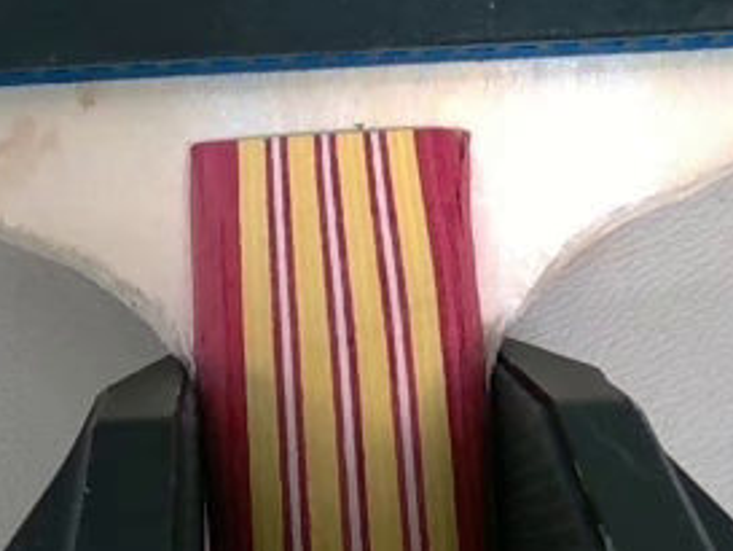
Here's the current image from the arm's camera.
Looking at this photo, what's the depth of the point at (x=406, y=323)?
[A] 12.5 cm
[B] 8.5 cm
[B]
How far is the point at (x=406, y=323) from the point at (x=541, y=469)?
[A] 7.5 cm
[B] 1.7 cm
[C] 3.5 cm
[D] 16.1 cm
[B]
Check if the point at (x=541, y=469) is closer to camera than the point at (x=122, y=17).
[A] No
[B] Yes
[B]
camera to the point at (x=191, y=275) distance pls
[A] 30.2 cm
[B] 9.0 cm
[C] 16.5 cm
[B]
Find the difference in distance from the camera, the point at (x=361, y=55) versus the point at (x=191, y=546).
[A] 2.6 cm
[B] 4.3 cm
[A]
what is distance between the point at (x=157, y=17) and the point at (x=191, y=546)
[A] 2.7 cm
[B] 1.5 cm
[C] 5.0 cm
[D] 9.0 cm
[C]
Estimate how far the point at (x=361, y=55) lies from the point at (x=122, y=17) in the physical scene.
[A] 1.2 cm
[B] 2.2 cm
[C] 0.4 cm
[D] 0.7 cm
[B]
